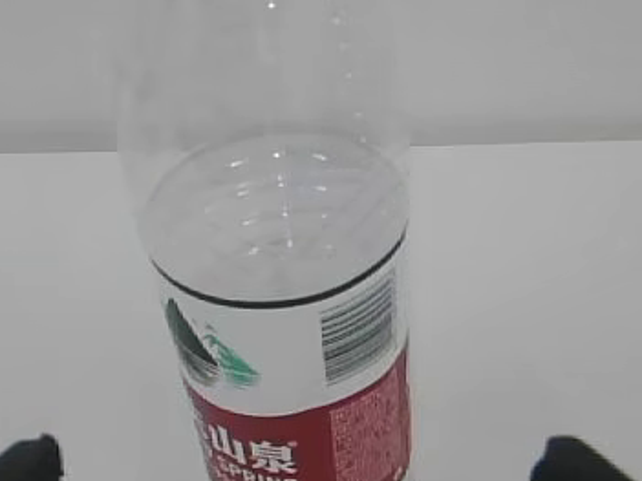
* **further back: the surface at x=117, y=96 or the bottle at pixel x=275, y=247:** the surface at x=117, y=96
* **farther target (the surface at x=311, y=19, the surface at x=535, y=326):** the surface at x=311, y=19
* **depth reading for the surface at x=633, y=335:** 13.5 inches
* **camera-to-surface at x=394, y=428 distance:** 9.3 inches
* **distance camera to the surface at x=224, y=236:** 7.3 inches
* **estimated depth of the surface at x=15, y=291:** 15.4 inches
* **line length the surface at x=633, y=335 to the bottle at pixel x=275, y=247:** 8.1 inches
